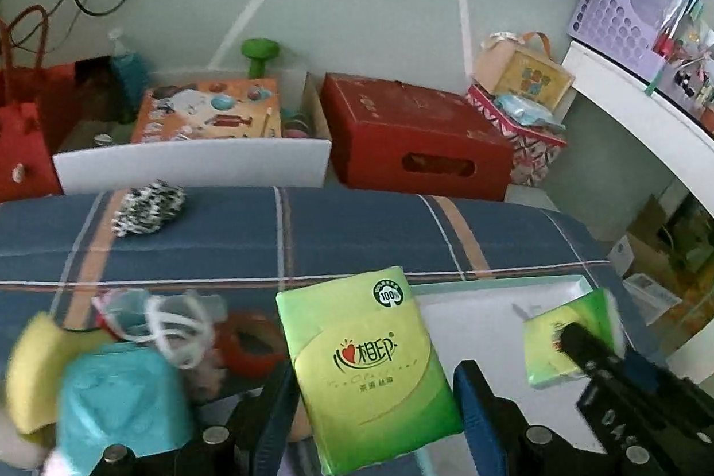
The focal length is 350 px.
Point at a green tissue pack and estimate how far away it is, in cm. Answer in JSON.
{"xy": [372, 371], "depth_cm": 10.5}
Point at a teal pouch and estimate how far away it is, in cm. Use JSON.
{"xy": [116, 400], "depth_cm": 14.5}
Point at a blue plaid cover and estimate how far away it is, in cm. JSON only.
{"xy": [352, 233], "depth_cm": 39.8}
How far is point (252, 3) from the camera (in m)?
0.487
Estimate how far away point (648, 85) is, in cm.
47.4
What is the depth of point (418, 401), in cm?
10.3
